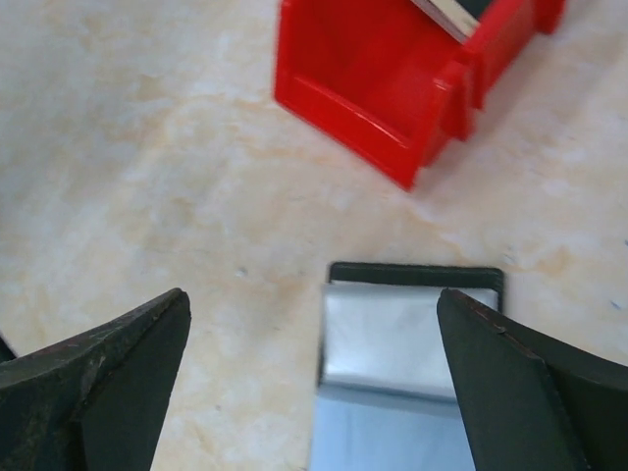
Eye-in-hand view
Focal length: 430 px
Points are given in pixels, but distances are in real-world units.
Measure how far the point at 452,87 and the point at 620,182 are from each other. No need to be exact.
Answer:
12 cm.
Which has more distance from the camera: the point at 66,416 or the point at 206,54?
Answer:
The point at 206,54.
Which is farther away in this picture, the point at 620,182 or the point at 209,147?
Answer:
The point at 209,147.
How far does the camera sit from the point at 236,108? No need to be exact.
Answer:
34 cm.
Camera distance of the point at 197,54? No need to be exact.
Answer:
37 cm.
At what distance from the camera does the point at 452,87 appear? No need to be exact.
Answer:
20 cm.
dist the point at 206,54 to the point at 236,108? No need to be exact.
Answer:
7 cm.
